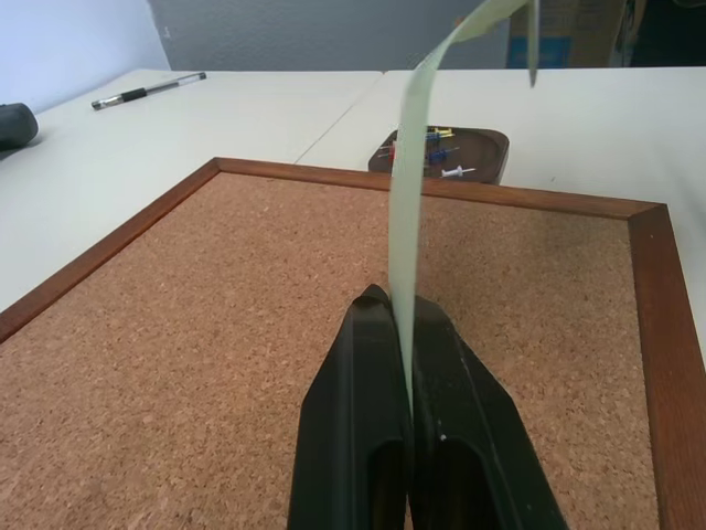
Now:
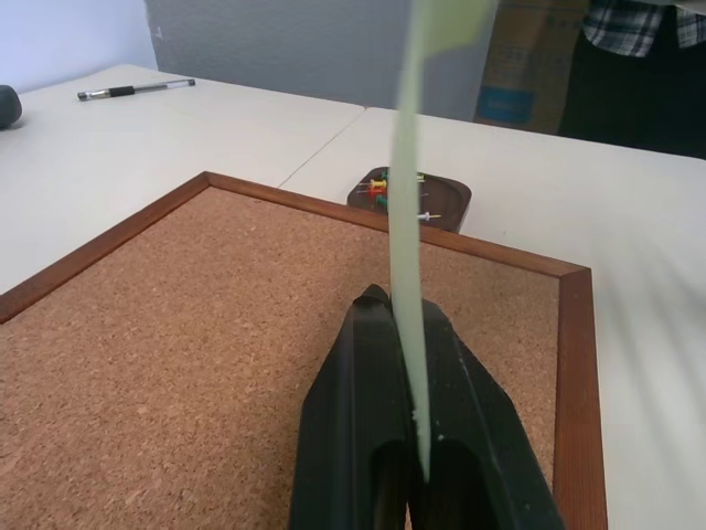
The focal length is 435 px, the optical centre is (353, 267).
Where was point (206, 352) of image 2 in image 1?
[218, 347]
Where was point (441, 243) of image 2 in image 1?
[479, 198]
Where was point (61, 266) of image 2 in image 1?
[67, 272]
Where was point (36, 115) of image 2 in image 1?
[53, 130]
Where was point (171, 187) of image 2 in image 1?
[182, 179]
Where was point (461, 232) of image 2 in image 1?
[502, 183]
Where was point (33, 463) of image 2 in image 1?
[30, 488]
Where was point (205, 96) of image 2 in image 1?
[215, 87]
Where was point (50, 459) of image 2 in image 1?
[48, 483]
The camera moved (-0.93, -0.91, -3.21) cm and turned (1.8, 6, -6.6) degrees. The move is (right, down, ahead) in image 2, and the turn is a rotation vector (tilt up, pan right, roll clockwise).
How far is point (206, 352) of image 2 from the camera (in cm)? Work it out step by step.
In image 1: (218, 347)
Lens distortion: small
Corrected for the turn = (218, 347) rotated by (-1.8, -6, 6.6) degrees = (156, 345)
Shift in x = 156 - 206 = -50 px
Pixels from centre = 156 - 353 = -197 px
Depth = (focal length · move right - pixels from centre · move ahead) / shift = (435 · (-0.93) - (-197) · (-3.21)) / (-50) = (-404.55 - 632.37) / (-50) = -1036.92 / (-50) = 20.7 cm
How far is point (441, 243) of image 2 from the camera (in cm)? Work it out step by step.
In image 1: (479, 198)
Lens distortion: small
Corrected for the turn = (479, 198) rotated by (-1.8, -6, 6.6) degrees = (437, 225)
Shift in y = 225 - 243 = -18 px
Pixels from centre = 225 - 267 = -42 px
Depth = (focal length · move down - pixels from centre · move ahead) / shift = (435 · (-0.91) - (-42) · (-3.21)) / (-18) = (-395.85 - 134.82) / (-18) = -530.67 / (-18) = 29.5 cm
